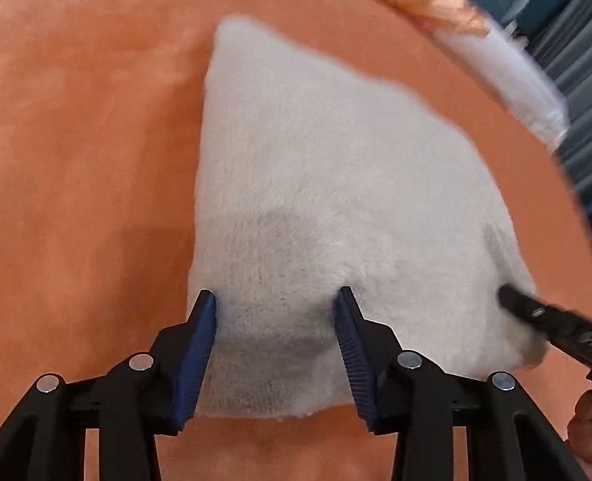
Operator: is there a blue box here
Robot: no
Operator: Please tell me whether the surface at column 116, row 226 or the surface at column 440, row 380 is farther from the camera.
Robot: the surface at column 116, row 226
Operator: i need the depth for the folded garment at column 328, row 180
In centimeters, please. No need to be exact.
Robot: 15 centimeters
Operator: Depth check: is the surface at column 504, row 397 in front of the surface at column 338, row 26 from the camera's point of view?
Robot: yes
